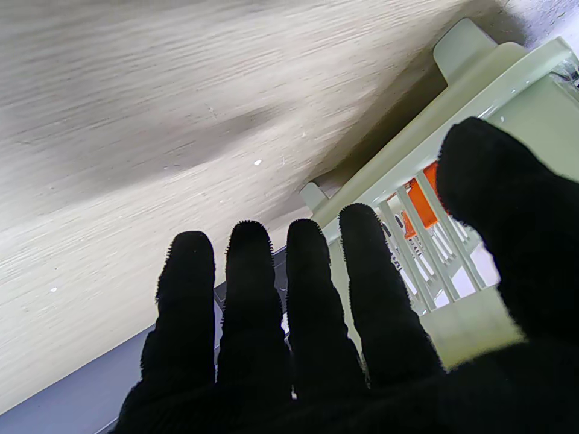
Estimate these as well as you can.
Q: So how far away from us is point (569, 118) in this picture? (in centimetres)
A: That's 17.1 centimetres.
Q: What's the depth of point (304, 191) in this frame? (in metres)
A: 0.343 metres.
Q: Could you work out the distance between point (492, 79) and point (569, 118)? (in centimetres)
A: That's roughly 4.7 centimetres.
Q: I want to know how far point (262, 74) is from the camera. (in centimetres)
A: Estimated at 15.0 centimetres.
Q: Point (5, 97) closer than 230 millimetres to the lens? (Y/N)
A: Y
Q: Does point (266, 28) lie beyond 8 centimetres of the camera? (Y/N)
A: Y
